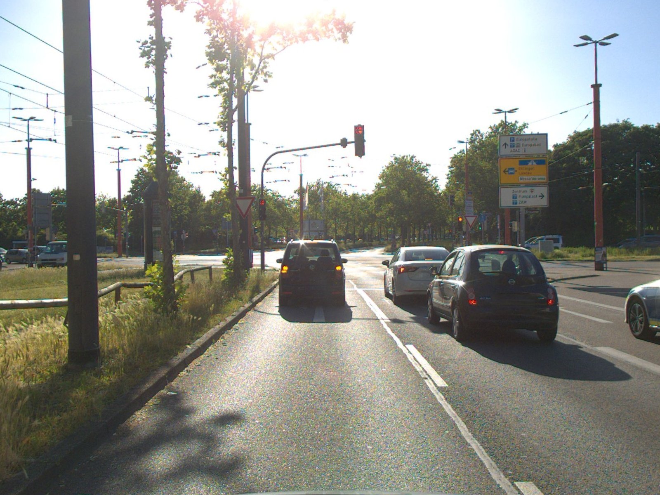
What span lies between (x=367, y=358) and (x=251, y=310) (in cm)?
670

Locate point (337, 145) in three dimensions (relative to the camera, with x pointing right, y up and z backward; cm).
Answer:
(29, 381, -2606)

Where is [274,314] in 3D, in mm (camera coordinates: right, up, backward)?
(-1234, -1424, -14820)

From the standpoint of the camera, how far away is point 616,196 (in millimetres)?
73142

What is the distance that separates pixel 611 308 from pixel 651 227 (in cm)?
6882

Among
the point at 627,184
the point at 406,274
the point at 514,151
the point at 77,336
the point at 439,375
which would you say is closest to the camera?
the point at 77,336

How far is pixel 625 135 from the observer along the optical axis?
3078 inches

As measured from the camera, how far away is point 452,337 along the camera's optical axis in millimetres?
11304

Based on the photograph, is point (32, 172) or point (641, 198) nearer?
point (32, 172)

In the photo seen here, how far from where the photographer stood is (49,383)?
21.6 ft

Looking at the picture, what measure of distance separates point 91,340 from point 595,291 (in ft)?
60.1

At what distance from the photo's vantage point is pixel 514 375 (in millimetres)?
7998

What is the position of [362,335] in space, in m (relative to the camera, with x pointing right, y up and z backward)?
(0.55, -1.44, -11.35)

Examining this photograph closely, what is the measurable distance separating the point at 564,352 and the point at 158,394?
237 inches

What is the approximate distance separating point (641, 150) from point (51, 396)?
252 feet

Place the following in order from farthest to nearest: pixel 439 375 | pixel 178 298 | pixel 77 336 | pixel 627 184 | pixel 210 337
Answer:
pixel 627 184, pixel 178 298, pixel 210 337, pixel 439 375, pixel 77 336

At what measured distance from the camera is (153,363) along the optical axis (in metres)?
7.75

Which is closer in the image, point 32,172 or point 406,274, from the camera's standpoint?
point 406,274

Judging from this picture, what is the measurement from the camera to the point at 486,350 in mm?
9791

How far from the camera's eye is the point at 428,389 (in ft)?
23.3

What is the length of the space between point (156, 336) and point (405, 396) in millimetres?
4321

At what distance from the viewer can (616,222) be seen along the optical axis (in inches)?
2957

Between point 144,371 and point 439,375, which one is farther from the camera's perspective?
point 439,375
